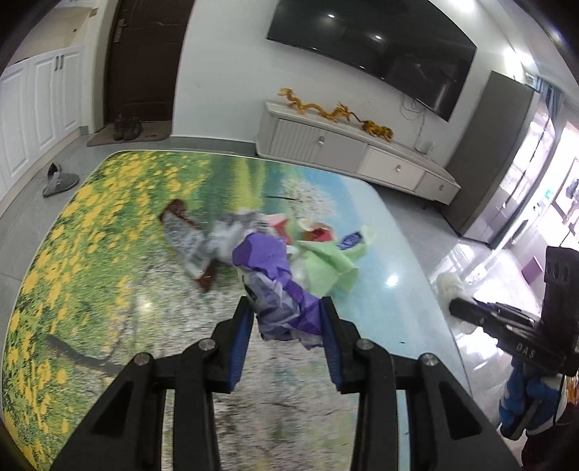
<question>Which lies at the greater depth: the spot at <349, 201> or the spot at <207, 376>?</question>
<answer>The spot at <349, 201></answer>
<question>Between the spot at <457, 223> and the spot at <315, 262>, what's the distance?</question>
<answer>2146 mm</answer>
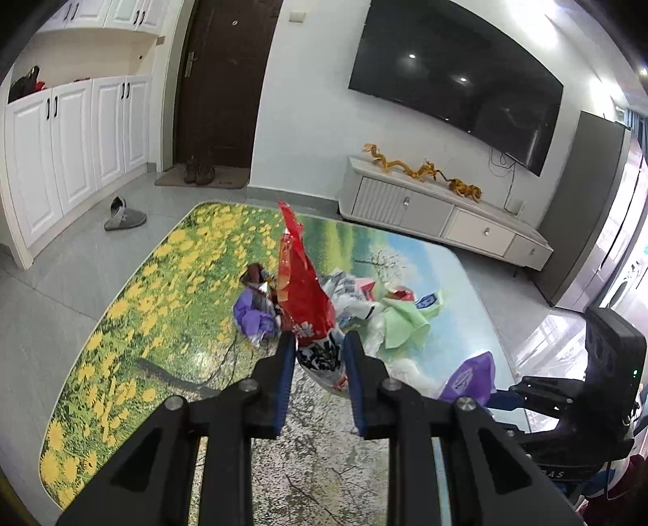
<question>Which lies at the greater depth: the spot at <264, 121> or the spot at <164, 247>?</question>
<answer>The spot at <264, 121></answer>
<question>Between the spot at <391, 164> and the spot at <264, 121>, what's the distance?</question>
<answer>797 mm</answer>
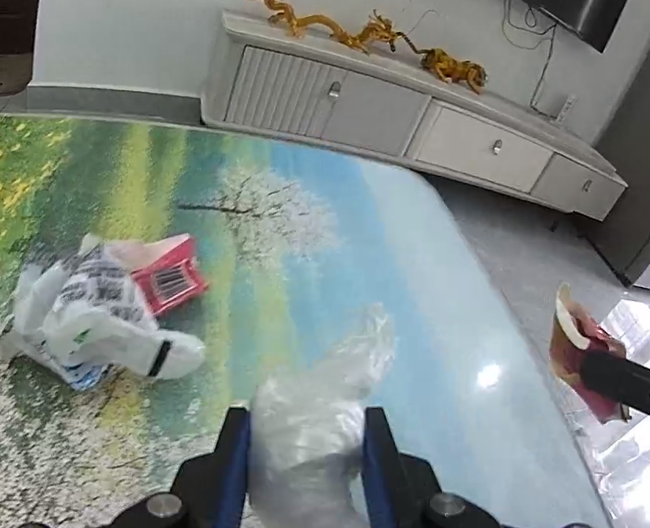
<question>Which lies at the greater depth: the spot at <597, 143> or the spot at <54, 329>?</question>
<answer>The spot at <597, 143></answer>
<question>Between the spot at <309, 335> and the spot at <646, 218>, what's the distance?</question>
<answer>2054 mm</answer>
